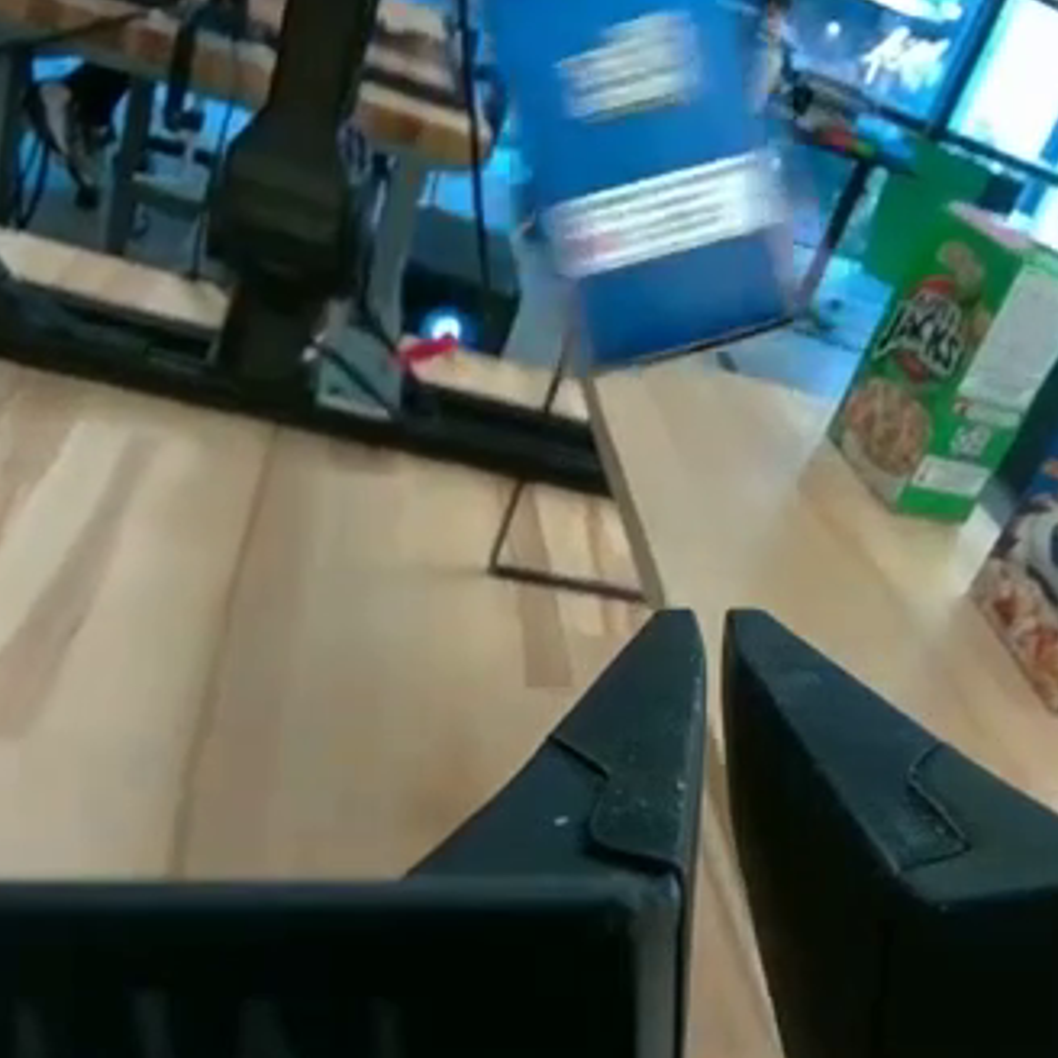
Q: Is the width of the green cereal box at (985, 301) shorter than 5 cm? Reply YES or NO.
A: NO
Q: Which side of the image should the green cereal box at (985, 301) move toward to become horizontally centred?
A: Left
